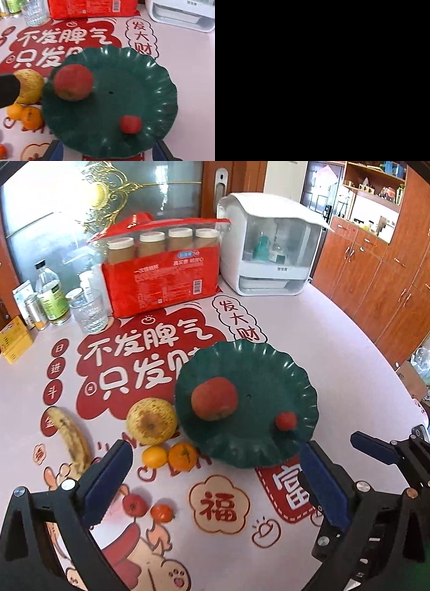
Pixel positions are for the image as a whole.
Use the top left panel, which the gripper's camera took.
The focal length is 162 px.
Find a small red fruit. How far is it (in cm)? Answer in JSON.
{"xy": [130, 124], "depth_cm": 23.4}
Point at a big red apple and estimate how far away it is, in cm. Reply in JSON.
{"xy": [73, 81], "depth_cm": 24.4}
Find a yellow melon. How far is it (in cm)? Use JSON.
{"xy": [30, 87], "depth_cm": 25.4}
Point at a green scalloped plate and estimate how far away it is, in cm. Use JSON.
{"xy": [133, 71], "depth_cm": 32.0}
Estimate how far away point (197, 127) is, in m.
0.27
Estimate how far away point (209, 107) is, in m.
0.29
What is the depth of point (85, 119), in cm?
26.5
